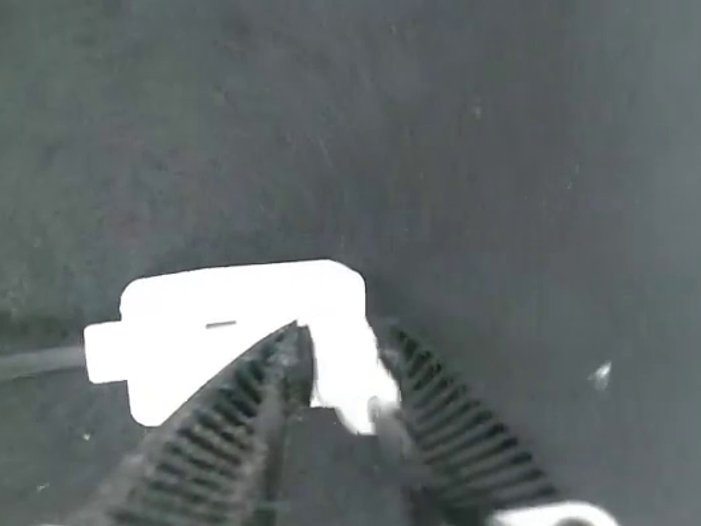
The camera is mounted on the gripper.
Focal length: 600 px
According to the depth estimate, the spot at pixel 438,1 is 136 mm from the camera.
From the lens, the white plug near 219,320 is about 130 mm away.
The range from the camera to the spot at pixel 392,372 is 114 mm.
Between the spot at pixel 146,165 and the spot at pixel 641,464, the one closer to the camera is the spot at pixel 146,165.
